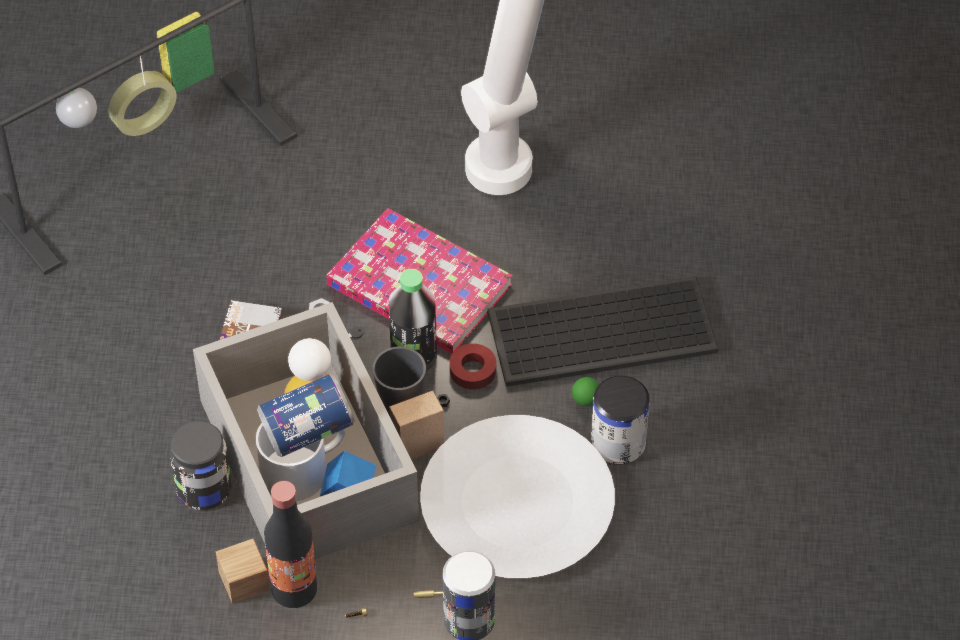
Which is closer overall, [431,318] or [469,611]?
[469,611]

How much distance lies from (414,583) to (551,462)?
0.261m

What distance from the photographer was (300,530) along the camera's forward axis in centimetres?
325.9

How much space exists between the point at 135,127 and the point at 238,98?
208mm

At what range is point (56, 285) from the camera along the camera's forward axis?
12.125 feet

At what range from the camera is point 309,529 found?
10.757ft

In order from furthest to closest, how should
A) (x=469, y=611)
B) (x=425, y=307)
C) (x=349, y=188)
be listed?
(x=349, y=188) > (x=425, y=307) > (x=469, y=611)

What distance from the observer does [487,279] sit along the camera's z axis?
12.051 feet

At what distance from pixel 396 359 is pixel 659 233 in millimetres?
480

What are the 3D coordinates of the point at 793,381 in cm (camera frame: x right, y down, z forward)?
(43.3, 8.5, 359.2)

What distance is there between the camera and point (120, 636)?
3.352 meters

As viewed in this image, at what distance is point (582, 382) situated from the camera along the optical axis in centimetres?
354.4

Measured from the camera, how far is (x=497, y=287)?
144.28 inches

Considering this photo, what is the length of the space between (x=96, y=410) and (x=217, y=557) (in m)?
0.326

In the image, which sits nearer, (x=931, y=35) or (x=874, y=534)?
(x=874, y=534)

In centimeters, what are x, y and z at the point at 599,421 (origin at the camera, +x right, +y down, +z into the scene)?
(15.8, 13.5, 344.9)

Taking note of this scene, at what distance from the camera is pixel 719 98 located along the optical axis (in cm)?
390.7

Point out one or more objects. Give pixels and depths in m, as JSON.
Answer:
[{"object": "can", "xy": [305, 415], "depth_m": 3.372}, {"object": "plate", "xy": [518, 495], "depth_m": 3.476}]
